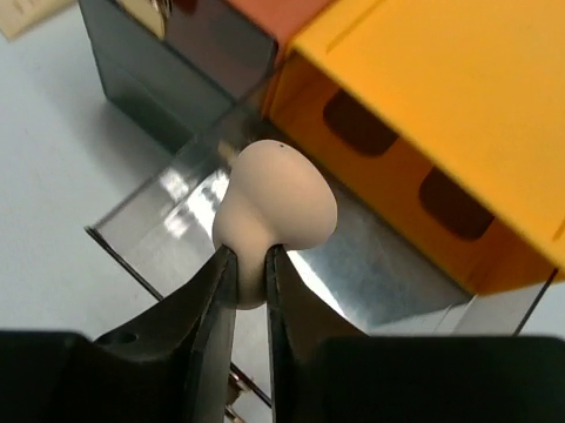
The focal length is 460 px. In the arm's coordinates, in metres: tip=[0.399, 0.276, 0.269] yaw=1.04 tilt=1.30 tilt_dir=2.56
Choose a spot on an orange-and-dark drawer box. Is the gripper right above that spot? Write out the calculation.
Orange-and-dark drawer box: pixel (468, 88)
Where the gripper would land: (252, 255)
Gap right in the picture ~ 0.103 m
Gap up in the picture ~ 0.092 m
Picture right, in the arm's axes = (cos(yaw), sin(yaw)) = (cos(1.04), sin(1.04)) = (0.506, 0.862)
Picture up, in the arm's axes = (-sin(yaw), cos(yaw)) = (-0.862, 0.506)
Move = gap right * picture right + gap up * picture up = 0.103 * (0.506, 0.862) + 0.092 * (-0.862, 0.506) = (-0.027, 0.135) m
New position = tip + move = (0.399, 0.276) + (-0.027, 0.135) = (0.372, 0.411) m
Distance to move = sqrt((-0.027)**2 + 0.135**2) = 0.138 m
Lined up (within 0.02 m)? 0.138 >= 0.02, so no
